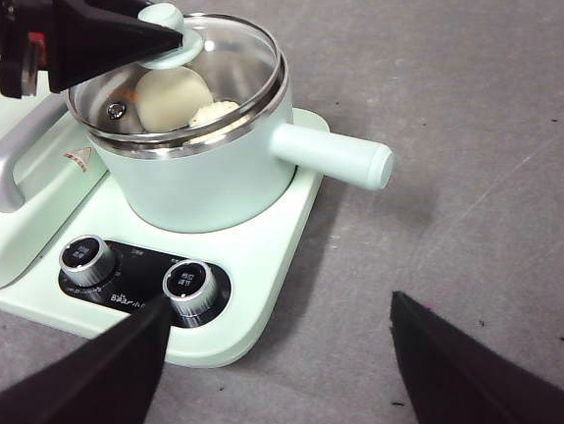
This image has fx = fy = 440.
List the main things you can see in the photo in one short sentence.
A pale green electric cooker with two knobs, a lidded pot holding pale food, and dark gripper parts are on view over a grey surface.
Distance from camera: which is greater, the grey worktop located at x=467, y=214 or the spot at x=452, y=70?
spot at x=452, y=70
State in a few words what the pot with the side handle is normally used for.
Cooking or heating food.
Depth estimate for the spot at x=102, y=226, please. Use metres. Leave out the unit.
0.355
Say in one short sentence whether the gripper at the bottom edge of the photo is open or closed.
The gripper is open, with its two dark fingers spread apart.
